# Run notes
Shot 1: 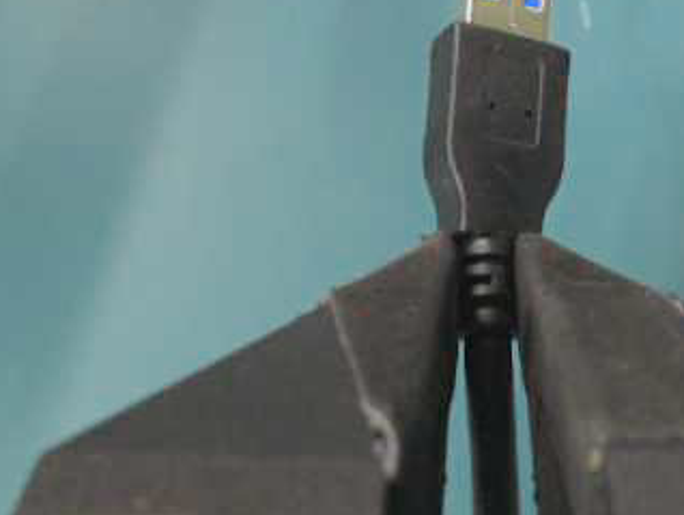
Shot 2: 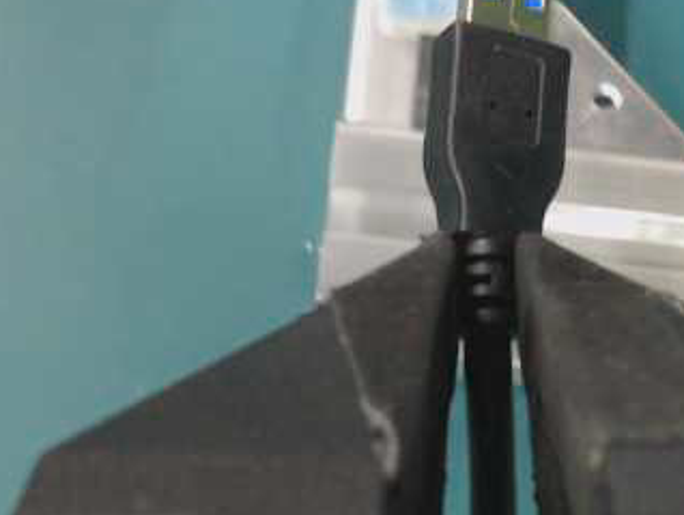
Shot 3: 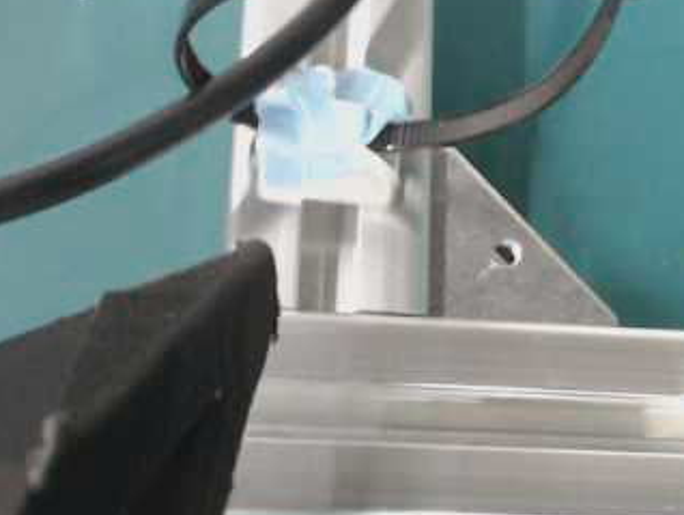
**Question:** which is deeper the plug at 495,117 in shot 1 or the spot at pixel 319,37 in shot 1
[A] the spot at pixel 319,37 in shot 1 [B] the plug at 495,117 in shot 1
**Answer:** A

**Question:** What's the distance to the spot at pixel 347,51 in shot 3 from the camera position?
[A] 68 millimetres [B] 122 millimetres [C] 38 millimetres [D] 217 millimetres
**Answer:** D

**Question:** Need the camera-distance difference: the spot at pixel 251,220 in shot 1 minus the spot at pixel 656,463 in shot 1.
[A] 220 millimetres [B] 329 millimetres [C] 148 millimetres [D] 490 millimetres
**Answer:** C

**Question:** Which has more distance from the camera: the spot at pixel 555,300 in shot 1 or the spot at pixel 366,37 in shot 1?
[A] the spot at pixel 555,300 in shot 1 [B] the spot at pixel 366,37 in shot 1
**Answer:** B

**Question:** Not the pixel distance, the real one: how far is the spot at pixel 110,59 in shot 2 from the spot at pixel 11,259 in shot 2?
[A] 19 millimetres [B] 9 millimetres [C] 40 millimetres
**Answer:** C

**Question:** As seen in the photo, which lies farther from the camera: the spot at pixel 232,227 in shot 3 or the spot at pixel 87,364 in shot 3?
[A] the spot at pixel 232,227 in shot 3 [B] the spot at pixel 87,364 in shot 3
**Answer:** A

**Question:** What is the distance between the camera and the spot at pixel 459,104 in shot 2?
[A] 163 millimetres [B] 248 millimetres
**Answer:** A

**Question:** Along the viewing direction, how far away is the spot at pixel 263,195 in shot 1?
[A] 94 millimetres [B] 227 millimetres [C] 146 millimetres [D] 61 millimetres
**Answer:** B

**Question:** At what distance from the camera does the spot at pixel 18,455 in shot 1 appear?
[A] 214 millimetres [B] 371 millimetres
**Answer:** A

